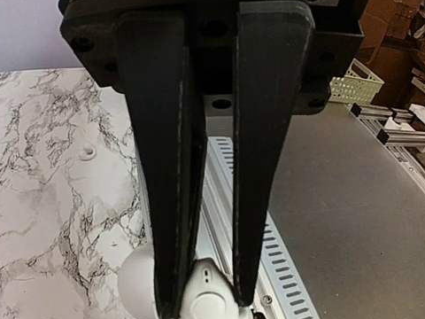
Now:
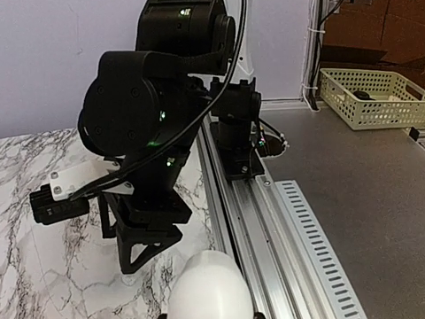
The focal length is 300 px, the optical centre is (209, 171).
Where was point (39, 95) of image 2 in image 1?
out of view
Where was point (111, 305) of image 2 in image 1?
[24, 256]
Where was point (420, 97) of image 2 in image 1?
[365, 77]
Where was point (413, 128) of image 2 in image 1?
[355, 104]
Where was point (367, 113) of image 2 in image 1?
hidden
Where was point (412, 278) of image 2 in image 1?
[349, 246]
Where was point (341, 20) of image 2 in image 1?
hidden
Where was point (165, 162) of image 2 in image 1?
moved
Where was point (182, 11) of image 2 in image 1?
moved
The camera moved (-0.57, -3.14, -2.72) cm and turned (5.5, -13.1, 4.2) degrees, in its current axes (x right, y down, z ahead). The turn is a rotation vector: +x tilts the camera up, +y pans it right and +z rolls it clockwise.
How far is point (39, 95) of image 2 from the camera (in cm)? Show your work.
Match in image 1: out of view, so can't triangulate
Depth ≈ 66.1 cm
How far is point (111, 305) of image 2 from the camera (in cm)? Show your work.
Match in image 1: (24, 256)
Lens distortion: too large to triangulate
Depth ≈ 32.2 cm
